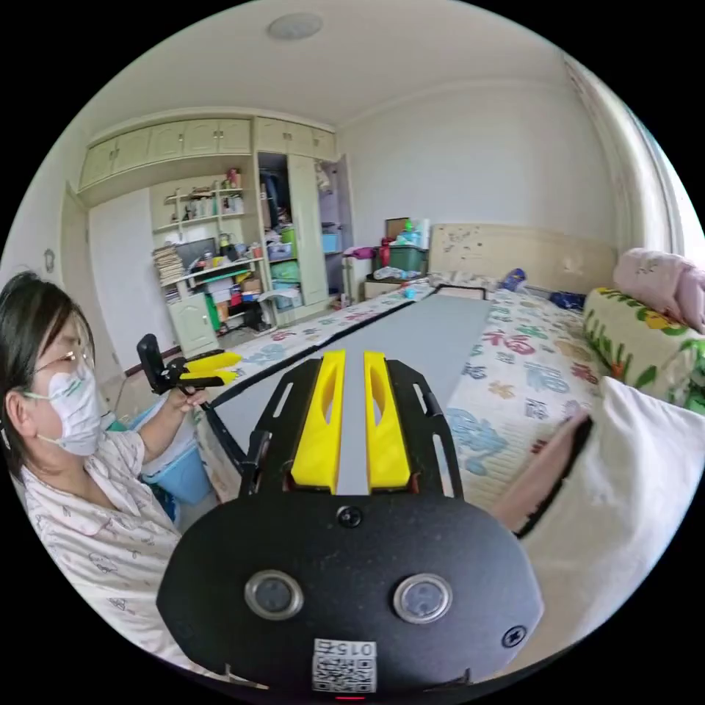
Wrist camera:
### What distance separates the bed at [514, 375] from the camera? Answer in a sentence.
It's 0.67 m away.

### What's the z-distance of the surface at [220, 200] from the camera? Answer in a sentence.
The surface at [220, 200] sits about 2.81 m away.

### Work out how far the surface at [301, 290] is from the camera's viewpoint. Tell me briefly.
4.02 m or so.

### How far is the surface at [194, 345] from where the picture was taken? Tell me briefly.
3.00 m.

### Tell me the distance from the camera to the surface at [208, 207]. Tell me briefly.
About 2.73 m from the camera.

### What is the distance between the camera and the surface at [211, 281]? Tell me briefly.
Estimated at 3.06 m.

